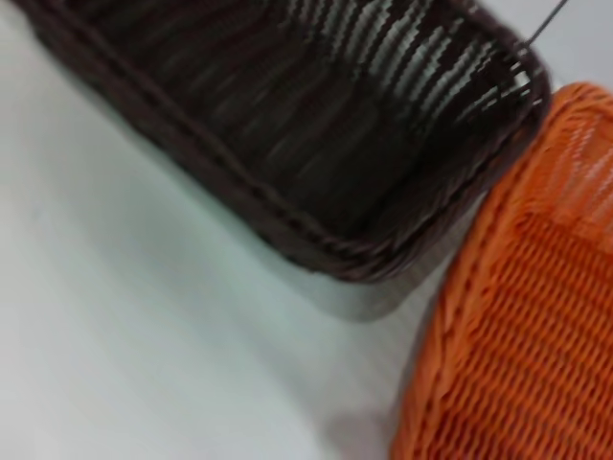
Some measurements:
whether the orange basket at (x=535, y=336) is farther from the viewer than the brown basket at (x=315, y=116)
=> no
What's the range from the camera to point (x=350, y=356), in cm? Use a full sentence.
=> The range from the camera to point (x=350, y=356) is 32 centimetres.
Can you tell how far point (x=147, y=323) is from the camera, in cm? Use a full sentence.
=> The camera sees point (x=147, y=323) at a depth of 30 centimetres.
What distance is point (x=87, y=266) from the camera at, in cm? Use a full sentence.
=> The estimated depth of point (x=87, y=266) from the camera is 30 centimetres.
